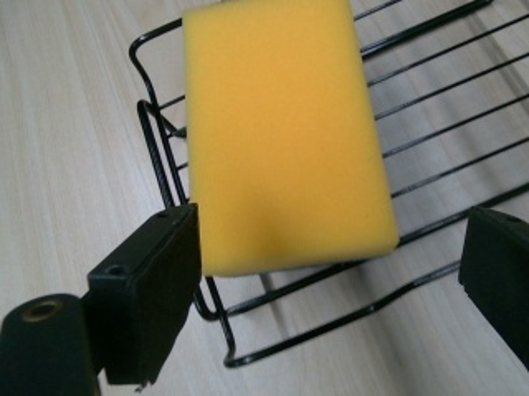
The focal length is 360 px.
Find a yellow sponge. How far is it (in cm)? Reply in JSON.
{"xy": [290, 187], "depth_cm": 12.1}
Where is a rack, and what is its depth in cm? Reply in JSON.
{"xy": [460, 150], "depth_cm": 18.4}
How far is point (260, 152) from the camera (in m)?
0.13
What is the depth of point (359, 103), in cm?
12.6
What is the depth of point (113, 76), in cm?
23.1
